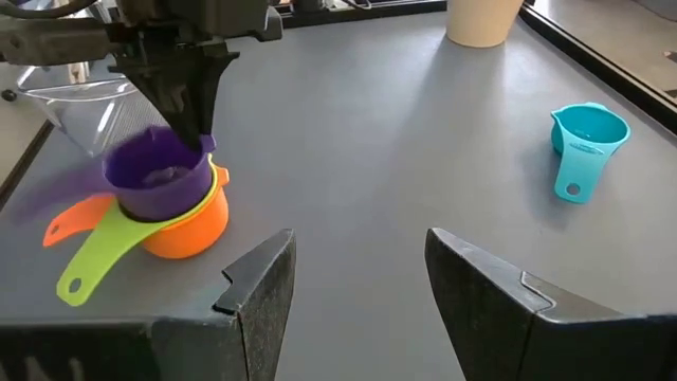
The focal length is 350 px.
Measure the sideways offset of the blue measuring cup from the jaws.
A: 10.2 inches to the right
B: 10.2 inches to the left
A

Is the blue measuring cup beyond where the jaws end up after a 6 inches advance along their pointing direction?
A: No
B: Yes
B

